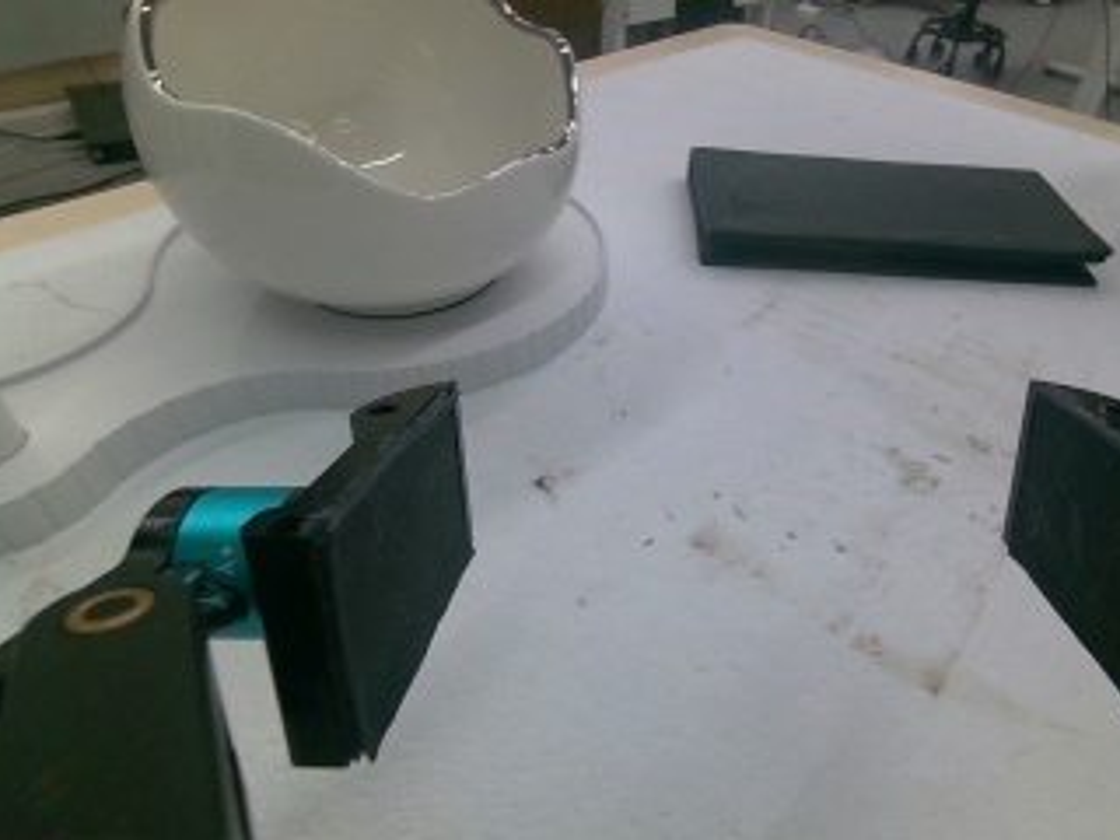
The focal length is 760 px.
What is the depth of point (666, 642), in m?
0.184
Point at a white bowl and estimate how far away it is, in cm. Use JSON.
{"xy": [355, 127], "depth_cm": 29.5}
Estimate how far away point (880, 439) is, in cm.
25.5
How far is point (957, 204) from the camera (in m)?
0.369
